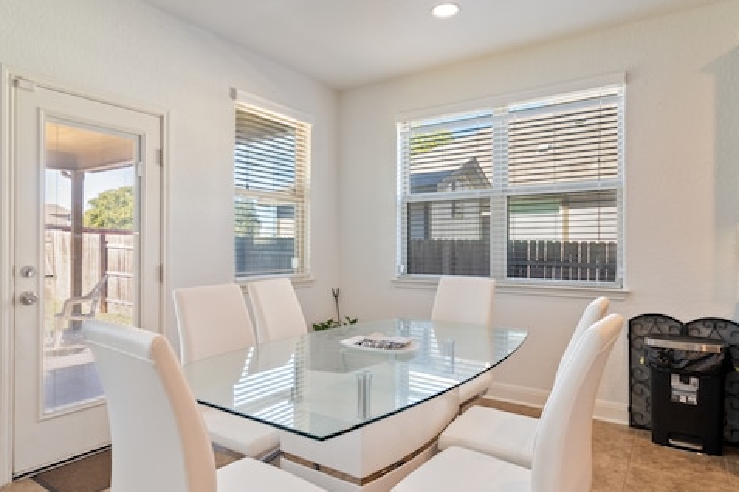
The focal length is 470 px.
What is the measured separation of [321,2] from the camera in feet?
9.68

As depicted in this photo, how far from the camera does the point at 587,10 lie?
10.0ft

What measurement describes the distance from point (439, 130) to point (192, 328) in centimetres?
273

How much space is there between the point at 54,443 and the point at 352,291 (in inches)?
103

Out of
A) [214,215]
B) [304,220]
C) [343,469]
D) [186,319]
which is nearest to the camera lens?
[343,469]

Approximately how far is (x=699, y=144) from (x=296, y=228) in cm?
308

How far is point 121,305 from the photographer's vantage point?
9.57 feet

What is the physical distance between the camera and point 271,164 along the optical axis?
13.1ft

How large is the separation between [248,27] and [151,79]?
78 centimetres

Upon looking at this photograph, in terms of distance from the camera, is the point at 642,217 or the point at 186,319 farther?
the point at 642,217

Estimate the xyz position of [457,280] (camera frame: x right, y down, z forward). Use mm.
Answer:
(607, 241, 3251)

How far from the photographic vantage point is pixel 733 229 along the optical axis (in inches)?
117

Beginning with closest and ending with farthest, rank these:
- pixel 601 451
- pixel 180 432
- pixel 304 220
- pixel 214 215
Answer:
1. pixel 180 432
2. pixel 601 451
3. pixel 214 215
4. pixel 304 220

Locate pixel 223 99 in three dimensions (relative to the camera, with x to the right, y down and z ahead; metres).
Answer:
(-1.09, -1.09, 3.49)

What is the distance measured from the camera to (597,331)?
124 centimetres

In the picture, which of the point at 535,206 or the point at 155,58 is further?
the point at 535,206

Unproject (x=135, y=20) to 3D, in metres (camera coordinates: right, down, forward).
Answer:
(-1.46, -1.41, 2.92)

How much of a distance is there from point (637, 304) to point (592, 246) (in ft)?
1.63

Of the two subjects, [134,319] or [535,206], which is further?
[535,206]

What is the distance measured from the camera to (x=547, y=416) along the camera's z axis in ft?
4.18

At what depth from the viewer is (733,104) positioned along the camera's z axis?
298cm

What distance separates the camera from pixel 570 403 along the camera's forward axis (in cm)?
124

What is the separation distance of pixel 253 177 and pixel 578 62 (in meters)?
2.61
